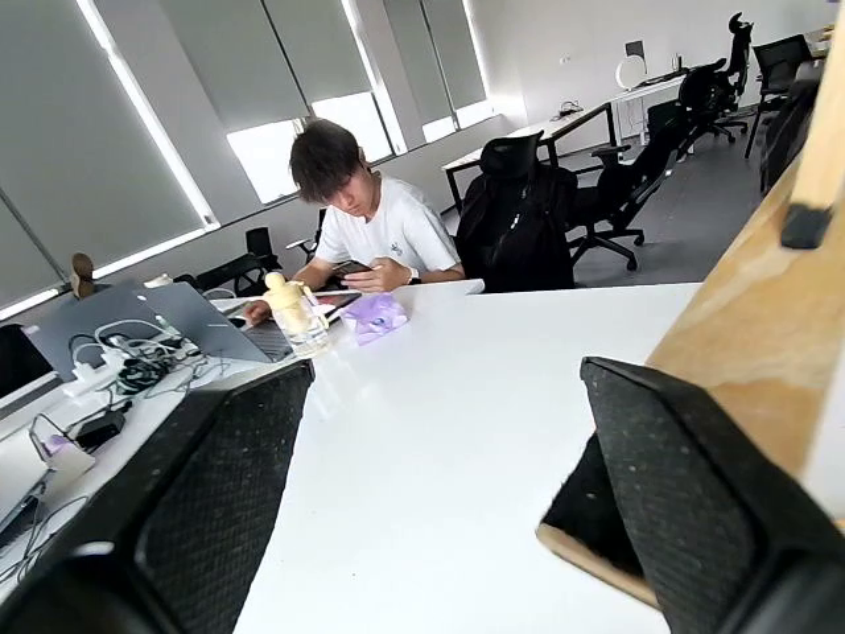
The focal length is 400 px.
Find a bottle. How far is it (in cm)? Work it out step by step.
Pixel: (292, 303)
Edge pixels: (274, 272), (318, 352)
Apparent span = sqrt((318 - 274)**2 + (352 - 272)**2) = 91 px
Actual span ~ 17.5 cm
Distance from the camera = focal length * actual span / apparent span = 400 * 17.5 / 91 = 76.9 cm
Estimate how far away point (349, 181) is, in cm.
104.4
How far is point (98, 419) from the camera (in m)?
0.822
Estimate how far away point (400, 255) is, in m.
1.187
